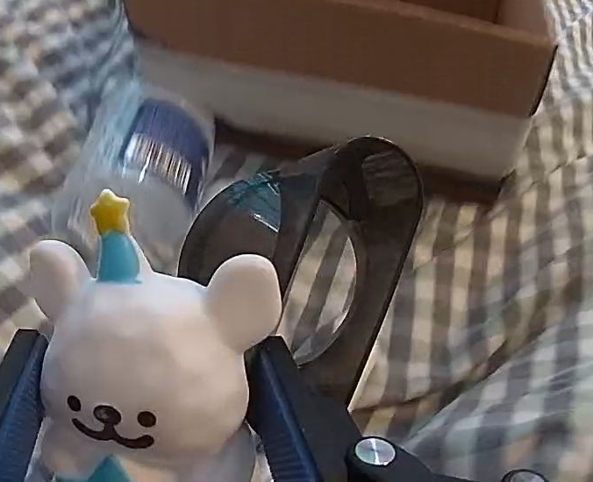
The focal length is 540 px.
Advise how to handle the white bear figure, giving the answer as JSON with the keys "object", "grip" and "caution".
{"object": "white bear figure", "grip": "hold it gently by both sides of the body", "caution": "avoid pressing on the ears or the star-topped hat"}

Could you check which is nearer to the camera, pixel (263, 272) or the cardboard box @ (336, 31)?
pixel (263, 272)

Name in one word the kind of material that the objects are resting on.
Fabric

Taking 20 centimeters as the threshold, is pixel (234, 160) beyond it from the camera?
yes

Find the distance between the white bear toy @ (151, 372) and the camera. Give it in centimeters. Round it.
around 9 centimeters

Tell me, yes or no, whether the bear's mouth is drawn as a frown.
No, it's smiling.

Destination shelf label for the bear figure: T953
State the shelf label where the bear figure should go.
The bear figure should go to the shelf labelled T953.

